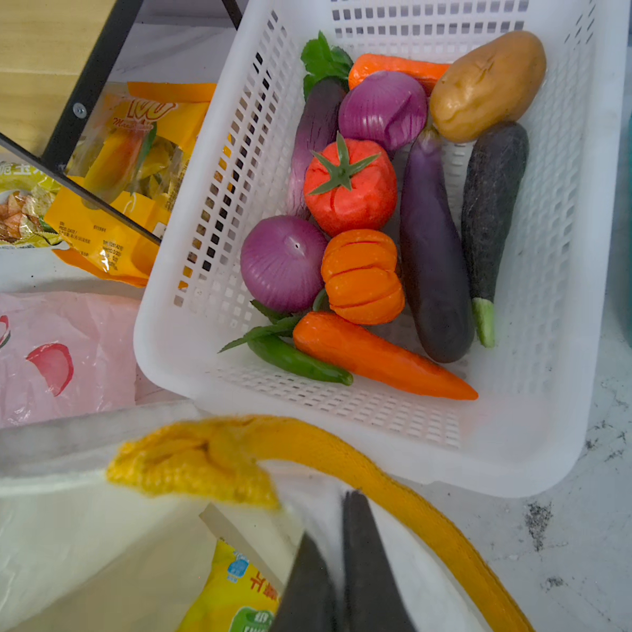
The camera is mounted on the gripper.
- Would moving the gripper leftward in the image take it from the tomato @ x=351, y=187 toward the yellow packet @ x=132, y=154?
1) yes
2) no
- 1
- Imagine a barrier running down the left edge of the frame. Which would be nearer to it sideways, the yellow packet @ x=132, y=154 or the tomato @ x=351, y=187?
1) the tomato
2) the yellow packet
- 2
